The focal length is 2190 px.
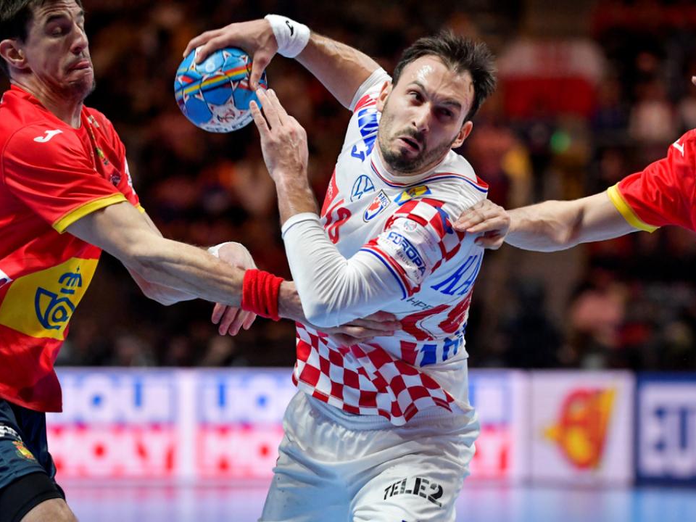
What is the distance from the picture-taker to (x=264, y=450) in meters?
20.6

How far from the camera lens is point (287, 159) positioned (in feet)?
25.8

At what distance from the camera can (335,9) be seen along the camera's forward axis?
30.1 m

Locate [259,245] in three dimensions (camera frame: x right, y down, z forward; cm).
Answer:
(-100, -17, 2460)

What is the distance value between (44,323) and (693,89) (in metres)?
19.6

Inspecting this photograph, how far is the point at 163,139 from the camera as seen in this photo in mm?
26443

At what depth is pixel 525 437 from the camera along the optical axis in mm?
20766

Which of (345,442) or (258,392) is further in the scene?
(258,392)

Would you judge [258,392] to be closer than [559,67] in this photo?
Yes

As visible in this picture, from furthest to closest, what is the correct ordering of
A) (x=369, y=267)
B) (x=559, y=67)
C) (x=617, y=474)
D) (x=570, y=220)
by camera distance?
(x=559, y=67) → (x=617, y=474) → (x=570, y=220) → (x=369, y=267)

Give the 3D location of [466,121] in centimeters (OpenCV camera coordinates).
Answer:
(47, -55, 867)

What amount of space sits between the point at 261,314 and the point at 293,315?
25cm

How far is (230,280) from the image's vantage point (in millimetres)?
7788

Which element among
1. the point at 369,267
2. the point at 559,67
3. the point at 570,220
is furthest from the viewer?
the point at 559,67

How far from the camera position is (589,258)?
987 inches

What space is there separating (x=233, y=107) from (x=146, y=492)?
1118 centimetres

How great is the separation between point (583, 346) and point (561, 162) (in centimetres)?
480

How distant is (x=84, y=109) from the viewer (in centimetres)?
891

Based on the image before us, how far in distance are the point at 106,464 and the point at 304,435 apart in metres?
12.1

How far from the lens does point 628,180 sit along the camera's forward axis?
31.6 feet

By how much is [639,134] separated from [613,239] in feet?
5.53

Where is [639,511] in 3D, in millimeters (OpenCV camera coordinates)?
(2374, 2038, 17798)

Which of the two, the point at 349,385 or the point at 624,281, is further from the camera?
the point at 624,281
